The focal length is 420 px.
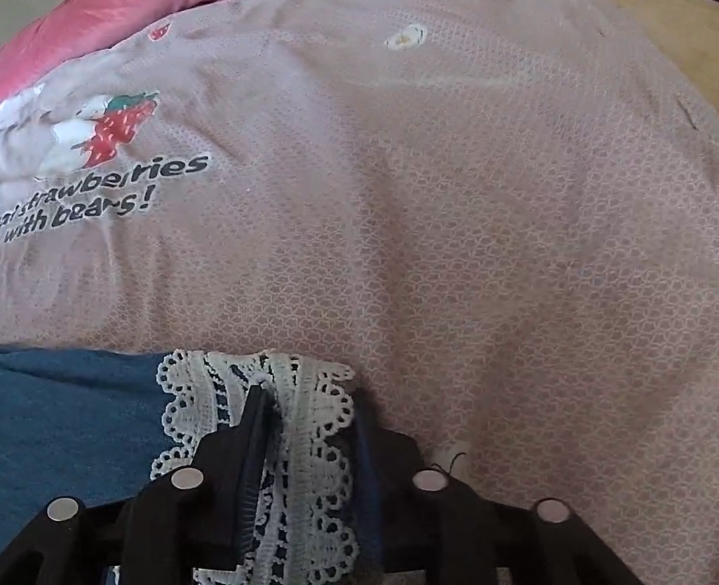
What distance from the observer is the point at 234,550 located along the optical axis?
0.06 m

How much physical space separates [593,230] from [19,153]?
21.77 inches

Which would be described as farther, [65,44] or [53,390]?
[65,44]

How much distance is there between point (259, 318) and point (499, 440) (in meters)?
0.09

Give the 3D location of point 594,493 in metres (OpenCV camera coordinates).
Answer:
(0.065, 0.053, 0.089)

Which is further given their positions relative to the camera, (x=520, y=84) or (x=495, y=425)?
(x=520, y=84)

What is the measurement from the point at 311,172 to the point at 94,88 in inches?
15.26

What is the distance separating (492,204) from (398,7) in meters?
0.25

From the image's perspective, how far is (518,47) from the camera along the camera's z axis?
0.681ft

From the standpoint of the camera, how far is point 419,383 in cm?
12.0

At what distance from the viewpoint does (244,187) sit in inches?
7.65

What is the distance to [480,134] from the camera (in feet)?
0.57

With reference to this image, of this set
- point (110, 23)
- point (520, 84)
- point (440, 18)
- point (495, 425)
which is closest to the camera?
point (495, 425)

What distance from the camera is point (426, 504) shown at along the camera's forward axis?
71mm

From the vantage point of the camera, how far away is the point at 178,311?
0.16 metres

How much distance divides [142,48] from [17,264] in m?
0.34

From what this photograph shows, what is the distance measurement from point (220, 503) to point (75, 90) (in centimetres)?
57.5

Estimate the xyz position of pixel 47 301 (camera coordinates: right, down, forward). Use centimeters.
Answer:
(-17.7, 0.4, 18.8)

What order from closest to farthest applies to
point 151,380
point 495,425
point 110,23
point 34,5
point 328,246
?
point 495,425 → point 151,380 → point 328,246 → point 110,23 → point 34,5

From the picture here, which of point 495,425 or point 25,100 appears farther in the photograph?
point 25,100

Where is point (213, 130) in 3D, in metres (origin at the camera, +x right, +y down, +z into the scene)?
(-0.091, -0.104, 0.239)

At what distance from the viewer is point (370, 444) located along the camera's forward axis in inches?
3.59

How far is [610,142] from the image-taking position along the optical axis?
0.15 metres
